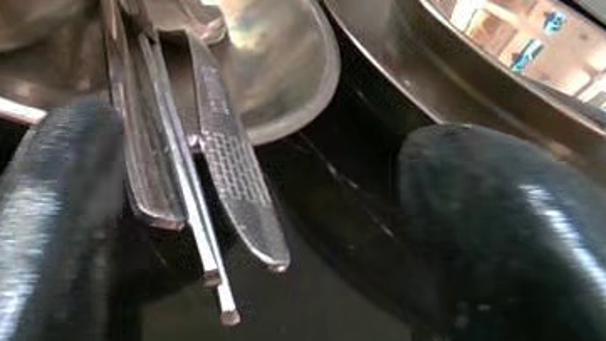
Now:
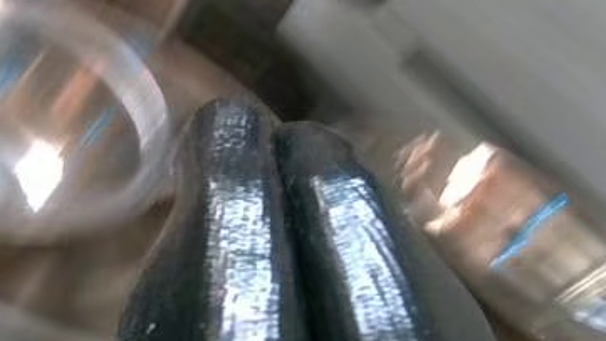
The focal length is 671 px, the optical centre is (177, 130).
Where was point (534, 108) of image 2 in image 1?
out of view
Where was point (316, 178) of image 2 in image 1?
on the gripper
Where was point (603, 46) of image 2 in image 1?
out of view
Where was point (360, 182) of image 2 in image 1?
on the gripper
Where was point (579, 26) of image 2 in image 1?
out of view
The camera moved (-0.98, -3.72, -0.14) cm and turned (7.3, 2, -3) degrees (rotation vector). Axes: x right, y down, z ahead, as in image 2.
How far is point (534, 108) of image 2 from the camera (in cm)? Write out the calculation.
Match in image 1: out of view, so can't triangulate
Depth by eye ≈ 44.5 cm
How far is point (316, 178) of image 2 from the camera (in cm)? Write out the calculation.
Match in image 1: it moves with the camera, so can't triangulate
Depth by eye ≈ 7.3 cm
